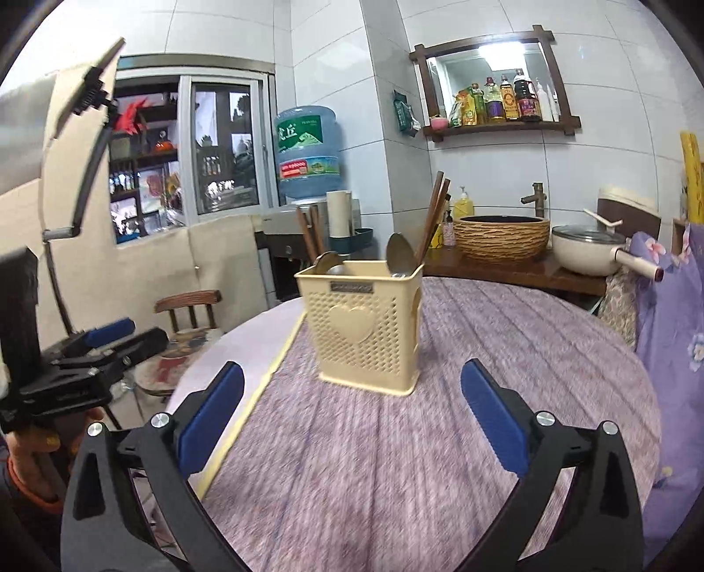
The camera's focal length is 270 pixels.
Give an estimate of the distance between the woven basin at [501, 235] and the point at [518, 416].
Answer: The distance is about 82.0 cm.
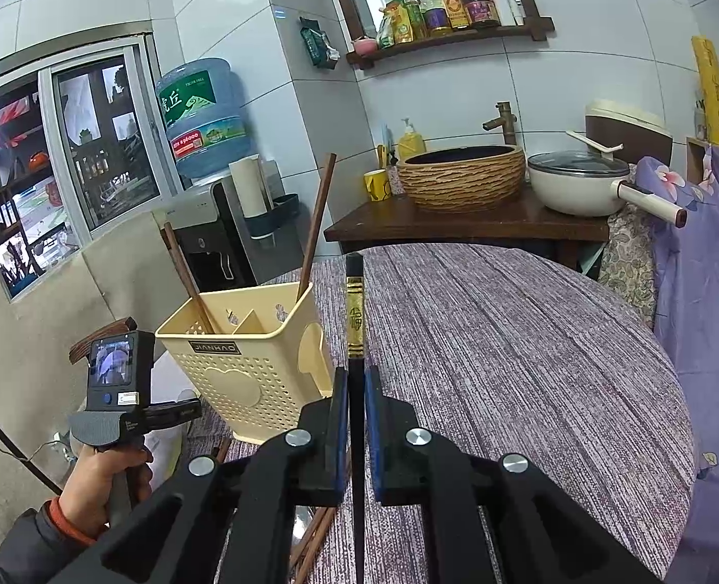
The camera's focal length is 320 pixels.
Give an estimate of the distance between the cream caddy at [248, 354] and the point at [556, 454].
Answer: The distance is about 26.7 cm.
